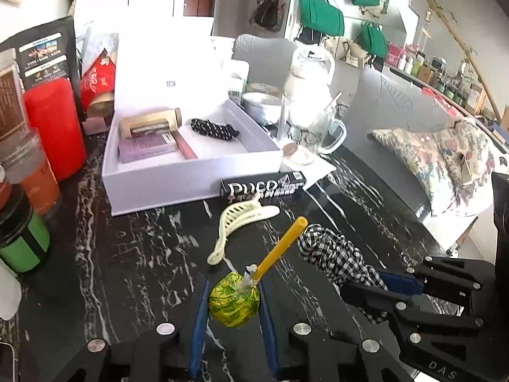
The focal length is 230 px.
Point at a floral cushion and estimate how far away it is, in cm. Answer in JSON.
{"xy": [418, 151], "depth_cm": 36.7}
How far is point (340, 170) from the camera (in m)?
0.378
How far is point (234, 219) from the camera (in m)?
0.246
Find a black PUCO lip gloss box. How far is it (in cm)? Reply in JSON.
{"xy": [270, 185], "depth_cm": 28.4}
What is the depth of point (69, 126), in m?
0.255
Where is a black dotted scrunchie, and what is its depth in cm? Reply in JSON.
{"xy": [204, 127], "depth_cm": 38.5}
